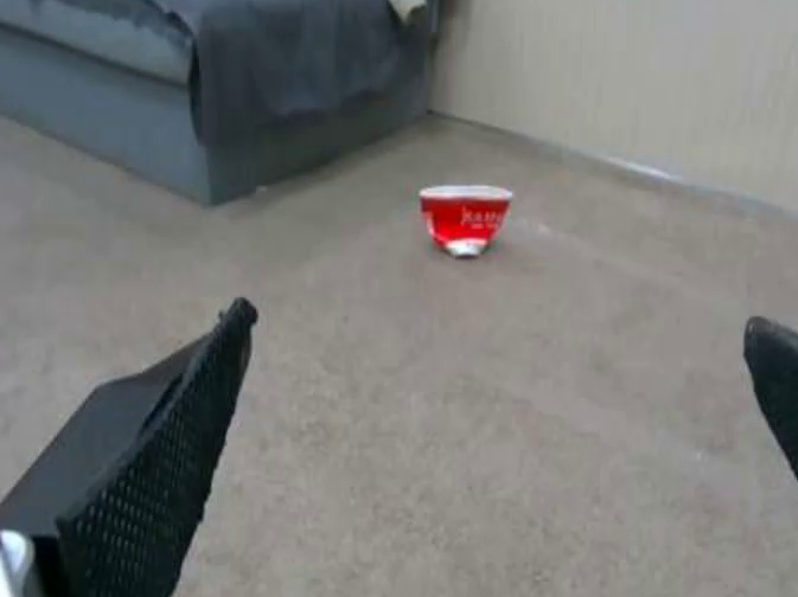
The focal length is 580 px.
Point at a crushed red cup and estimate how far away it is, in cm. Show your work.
Pixel: (465, 216)
Edges: (425, 220), (502, 222)
Span in pixels = √((502 − 425)² + (222 − 220)²) = 77 px
Physical span ≈ 13.1 cm
Depth = focal length × physical span ÷ span in pixels = 580 × 13.1 ÷ 77 = 98.7 cm
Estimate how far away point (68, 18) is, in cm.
104.9
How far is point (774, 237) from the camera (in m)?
1.173
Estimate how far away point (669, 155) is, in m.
1.356
